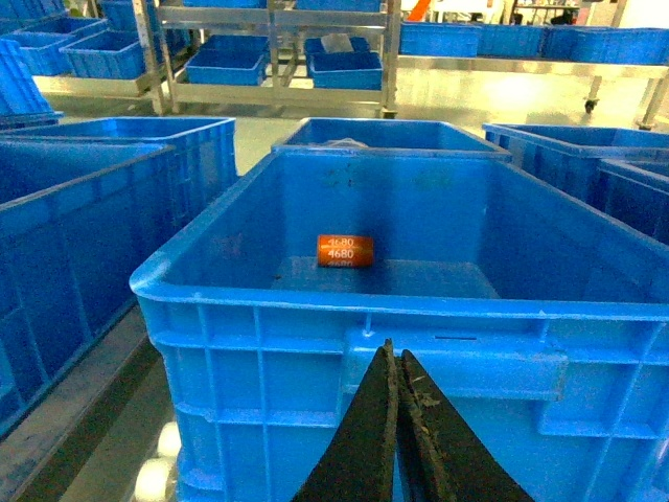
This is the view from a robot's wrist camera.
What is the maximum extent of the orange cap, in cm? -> 7.9
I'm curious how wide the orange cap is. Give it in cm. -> 4.5
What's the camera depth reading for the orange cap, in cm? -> 59.1
